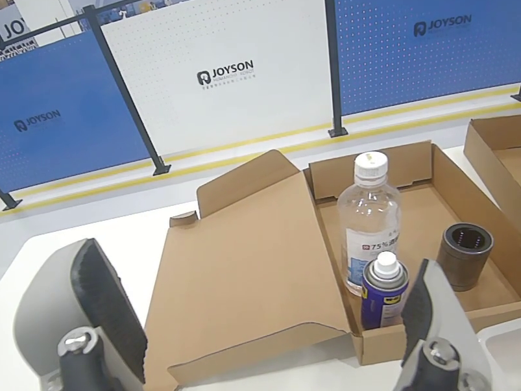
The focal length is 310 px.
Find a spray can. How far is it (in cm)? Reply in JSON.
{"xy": [385, 276], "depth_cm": 29.3}
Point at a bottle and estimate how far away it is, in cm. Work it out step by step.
Position in the image: (370, 204)
Edges: (341, 224), (400, 221)
Size in the image = sqrt((400 - 341)^2 + (224 - 221)^2) = 59 px
Physical size: about 5.9 cm
Distance from the camera = focal length * physical size / size in the image = 310 * 5.9 / 59 = 31.0 cm
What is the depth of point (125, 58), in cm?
205.2
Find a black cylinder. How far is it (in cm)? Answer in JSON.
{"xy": [465, 243], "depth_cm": 35.9}
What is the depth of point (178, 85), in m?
2.182
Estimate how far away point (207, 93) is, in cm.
223.3
